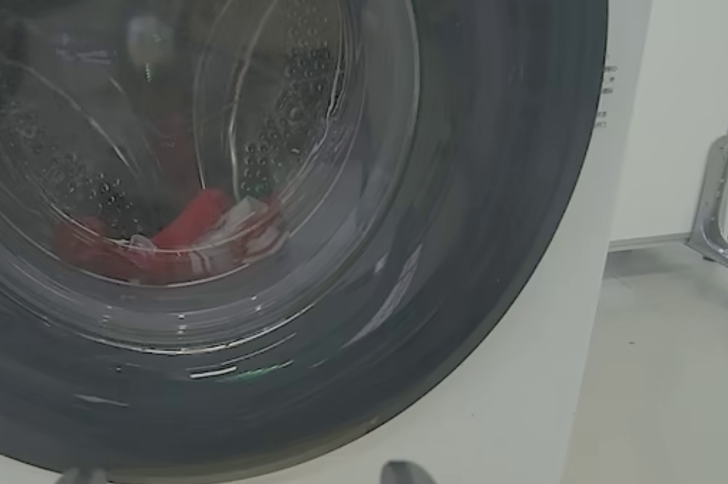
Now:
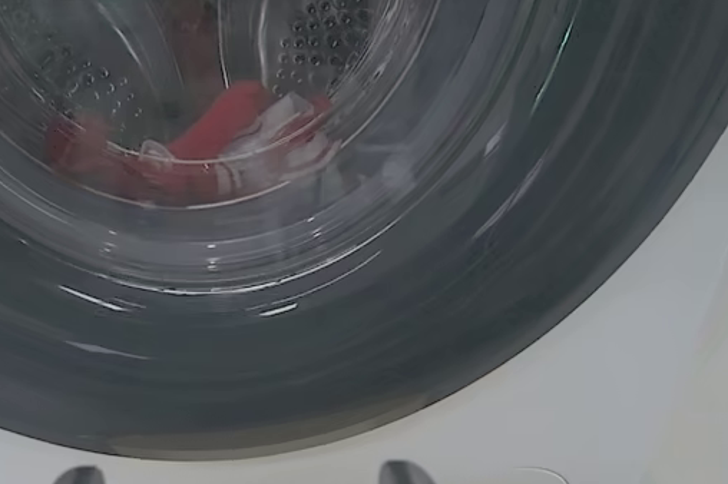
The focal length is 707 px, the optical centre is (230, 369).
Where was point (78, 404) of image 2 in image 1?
[83, 441]
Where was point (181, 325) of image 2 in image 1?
[163, 377]
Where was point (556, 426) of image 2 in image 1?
[476, 456]
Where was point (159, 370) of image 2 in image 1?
[147, 412]
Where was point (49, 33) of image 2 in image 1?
[60, 157]
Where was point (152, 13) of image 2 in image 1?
[139, 141]
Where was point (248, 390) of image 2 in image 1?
[217, 427]
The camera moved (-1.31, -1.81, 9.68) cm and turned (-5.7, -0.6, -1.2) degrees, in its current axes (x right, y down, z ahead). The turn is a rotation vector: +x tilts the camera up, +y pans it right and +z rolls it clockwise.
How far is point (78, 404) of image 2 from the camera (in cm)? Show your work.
Same point in image 1: (83, 441)
Lens distortion: small
Corrected for the turn = (83, 441) rotated by (5.7, 0.6, 1.2) degrees = (91, 367)
Parallax in y = 367 - 404 = -37 px
Pixels from centre = 367 - 369 = -2 px
Depth = (focal length * move down - pixels from centre * move ahead) / parallax = (707 * (-1.81) - (-2) * 9.68) / (-37) = (-1279.67 - (-19.36)) / (-37) = -1260.31 / (-37) = 34.1 cm
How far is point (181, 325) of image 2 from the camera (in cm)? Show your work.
Same point in image 1: (163, 377)
Lens distortion: small
Corrected for the turn = (163, 377) rotated by (5.7, 0.6, 1.2) degrees = (171, 305)
Parallax in y = 305 - 325 = -20 px
Pixels from centre = 305 - 369 = -64 px
Depth = (focal length * move down - pixels from centre * move ahead) / parallax = (707 * (-1.81) - (-64) * 9.68) / (-20) = (-1279.67 - (-619.52)) / (-20) = -660.15 / (-20) = 33.0 cm
